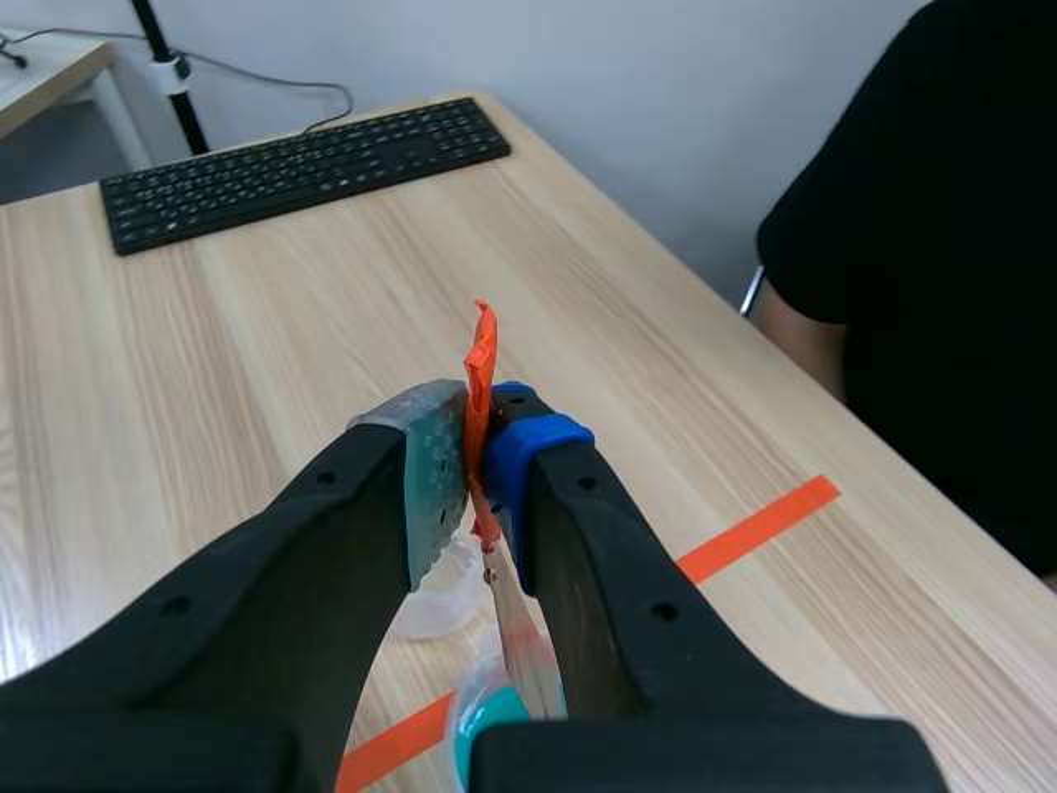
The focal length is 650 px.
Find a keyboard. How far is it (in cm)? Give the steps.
Location: (296, 164)
Edges: (107, 219), (490, 120)
Apparent span = √((490 - 107)² + (219 - 120)²) = 396 px
Actual span ≈ 41.9 cm
Depth = focal length × actual span / apparent span = 650 × 41.9 / 396 = 68.8 cm
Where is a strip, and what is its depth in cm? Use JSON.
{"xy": [758, 527], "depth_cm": 45.0}
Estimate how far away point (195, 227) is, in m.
0.629
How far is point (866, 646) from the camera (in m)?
0.400
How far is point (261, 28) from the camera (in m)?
0.828
